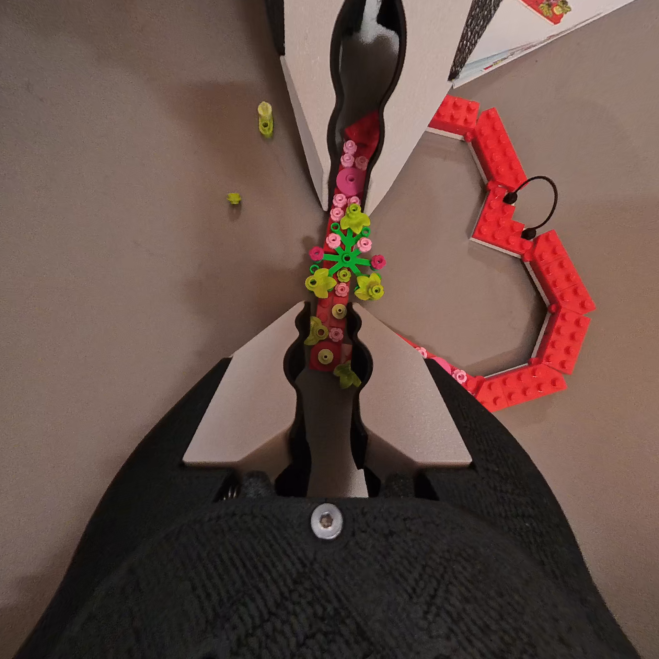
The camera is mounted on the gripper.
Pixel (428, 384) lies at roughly eight centimetres from the camera.
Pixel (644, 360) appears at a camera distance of sixteen centimetres.
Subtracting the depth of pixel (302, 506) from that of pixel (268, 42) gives eleven centimetres.
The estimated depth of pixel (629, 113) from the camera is seventeen centimetres.
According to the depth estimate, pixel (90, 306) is fifteen centimetres from the camera.
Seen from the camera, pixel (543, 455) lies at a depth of fifteen centimetres.
